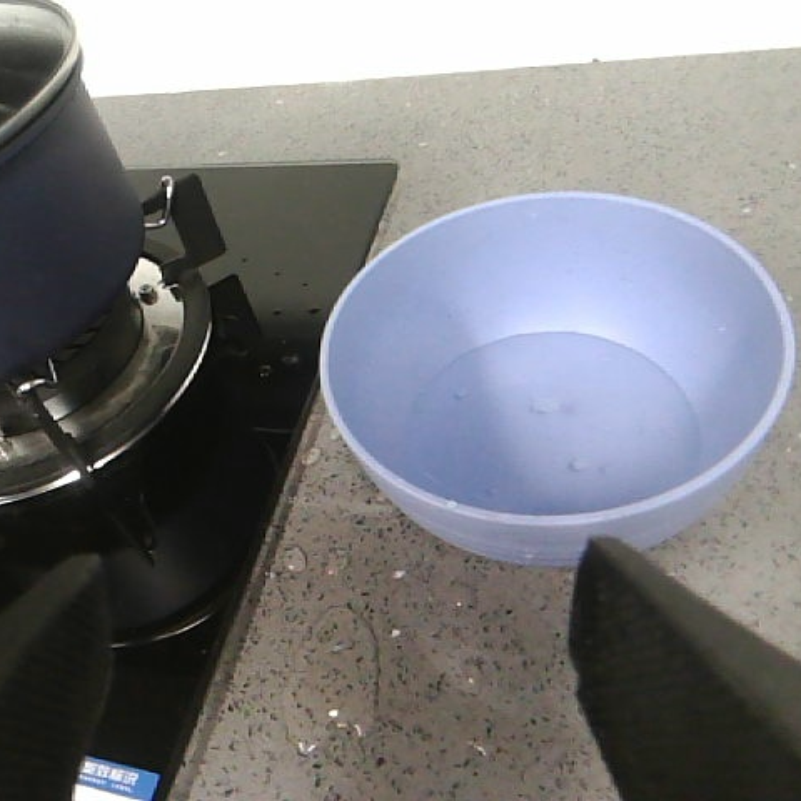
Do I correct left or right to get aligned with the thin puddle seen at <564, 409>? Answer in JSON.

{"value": "right"}

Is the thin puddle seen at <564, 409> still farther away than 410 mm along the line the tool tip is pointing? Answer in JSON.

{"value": false}

